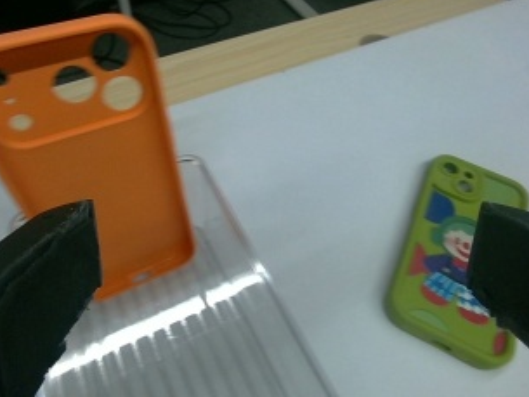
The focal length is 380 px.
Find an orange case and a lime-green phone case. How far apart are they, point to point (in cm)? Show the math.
Orange case: pixel (75, 149), depth: about 17.1 cm
Lime-green phone case: pixel (434, 309), depth: about 23.1 cm
Gap across the image: about 21.4 cm
Depth gap = 23.1 - 17.1 = 6.0 cm
Total distance = sqrt(gap across the image^2 + depth gap^2) = sqrt(21.4^2 + 6.0^2) = 22.2 cm
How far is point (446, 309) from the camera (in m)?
0.231
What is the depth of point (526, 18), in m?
0.455
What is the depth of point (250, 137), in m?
0.321
